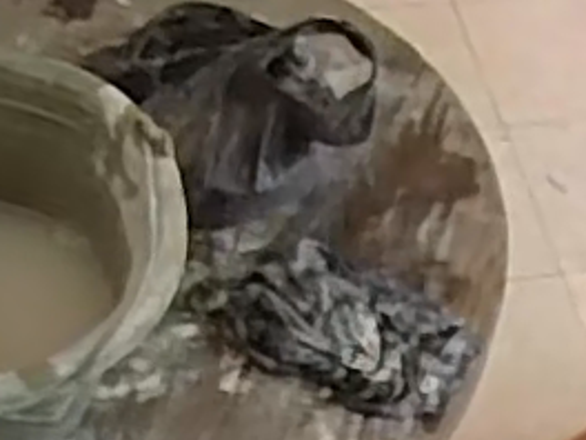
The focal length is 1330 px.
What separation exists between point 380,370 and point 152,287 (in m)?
0.21

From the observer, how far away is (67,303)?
80.2 centimetres

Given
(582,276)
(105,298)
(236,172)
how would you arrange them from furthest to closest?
(582,276) → (236,172) → (105,298)

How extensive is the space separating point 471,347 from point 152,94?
28.3 cm

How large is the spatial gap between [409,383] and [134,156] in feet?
0.75

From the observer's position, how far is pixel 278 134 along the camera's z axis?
2.910ft

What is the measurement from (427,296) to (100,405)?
0.23 metres

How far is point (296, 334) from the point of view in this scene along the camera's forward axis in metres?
0.86

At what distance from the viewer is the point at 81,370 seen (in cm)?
65.7

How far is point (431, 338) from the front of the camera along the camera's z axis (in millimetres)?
866

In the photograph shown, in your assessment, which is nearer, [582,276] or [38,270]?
[38,270]

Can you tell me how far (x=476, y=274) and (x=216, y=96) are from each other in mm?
217

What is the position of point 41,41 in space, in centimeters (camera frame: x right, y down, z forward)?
(-20.0, -14.2, 106.8)

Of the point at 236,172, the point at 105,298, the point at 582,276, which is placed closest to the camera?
the point at 105,298

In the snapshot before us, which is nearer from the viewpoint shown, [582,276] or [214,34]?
[214,34]

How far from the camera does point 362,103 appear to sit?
0.91 meters

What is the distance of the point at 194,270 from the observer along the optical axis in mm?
913

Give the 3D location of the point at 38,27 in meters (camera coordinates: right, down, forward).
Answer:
(-0.202, -0.153, 1.074)

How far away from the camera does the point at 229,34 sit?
986mm

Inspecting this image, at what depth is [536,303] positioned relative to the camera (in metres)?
1.90

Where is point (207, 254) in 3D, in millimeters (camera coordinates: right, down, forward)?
(-59, 24, 924)

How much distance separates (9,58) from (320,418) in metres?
0.29
